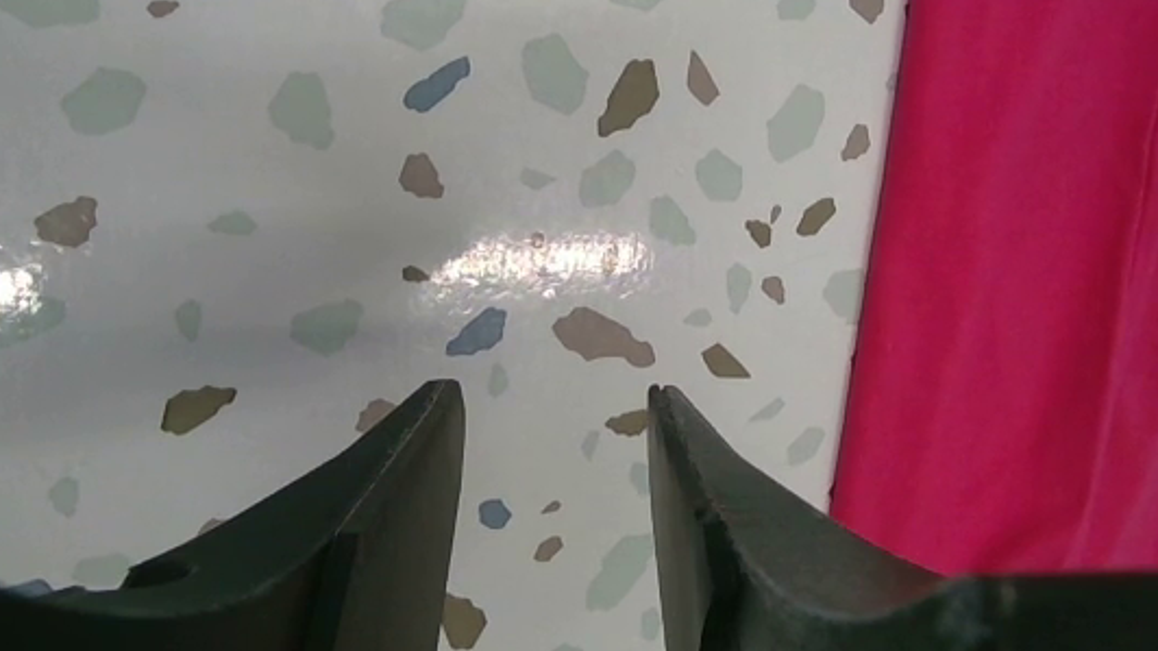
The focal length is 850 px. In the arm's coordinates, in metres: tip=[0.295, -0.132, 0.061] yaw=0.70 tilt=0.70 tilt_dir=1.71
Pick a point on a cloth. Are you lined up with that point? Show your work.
Cloth: at (1076, 251)
Going straight down, the gripper lands at: (465, 306)
Offset right in the image ≈ 0.204 m
Offset up in the image ≈ -0.006 m (as if seen from straight overhead; perspective puts the point's pixel above the landing spot)
Image right, in the arm's axes = (cos(yaw), sin(yaw)) = (cos(0.70), sin(0.70)) = (0.765, 0.644)
Image up, in the arm's axes = (-sin(yaw), cos(yaw)) = (-0.644, 0.765)
Move = offset right · image right + offset up · image up = 0.204 · (0.765, 0.644) + (-0.006) · (-0.644, 0.765) = (0.160, 0.127) m
New position = tip + move = (0.295, -0.132) + (0.160, 0.127) = (0.455, -0.005) m
Length of the move = √(0.160² + 0.127²) = 0.204 m
Lined up (within 0.02 m)? 0.204 ≥ 0.02, so no
